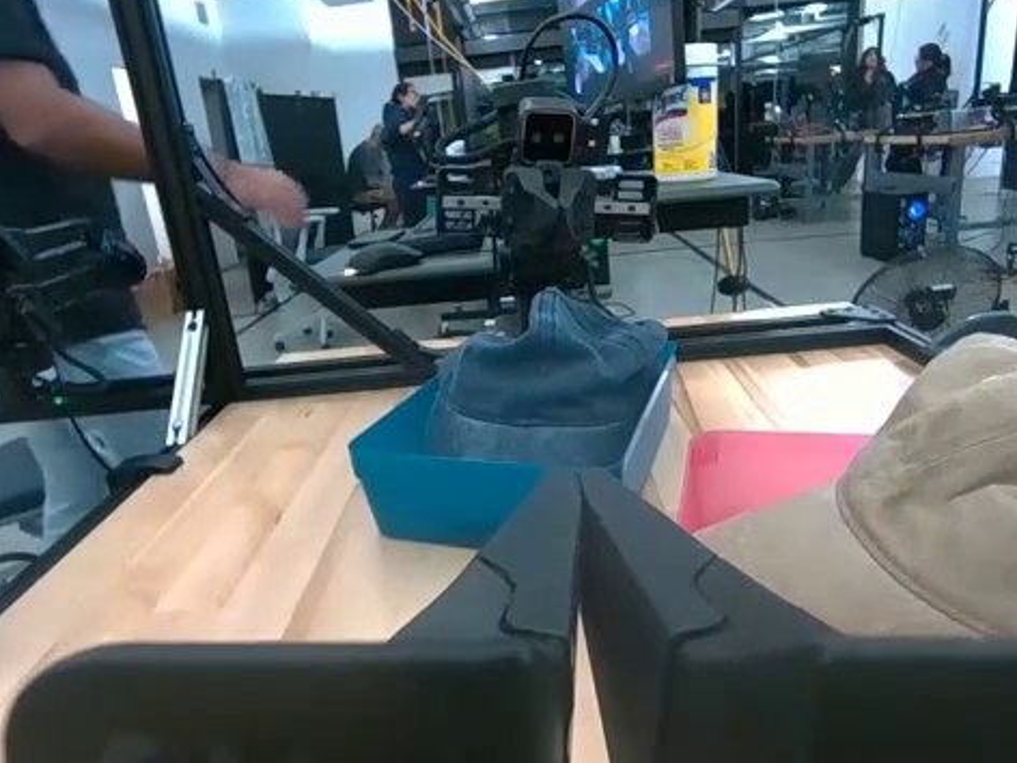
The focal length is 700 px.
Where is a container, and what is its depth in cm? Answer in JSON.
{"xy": [686, 104], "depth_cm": 113.5}
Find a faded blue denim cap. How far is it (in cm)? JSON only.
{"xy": [544, 393], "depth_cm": 48.7}
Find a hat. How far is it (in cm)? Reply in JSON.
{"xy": [1007, 524], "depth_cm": 26.0}
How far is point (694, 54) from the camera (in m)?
1.109
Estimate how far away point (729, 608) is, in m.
0.064
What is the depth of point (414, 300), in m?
1.130
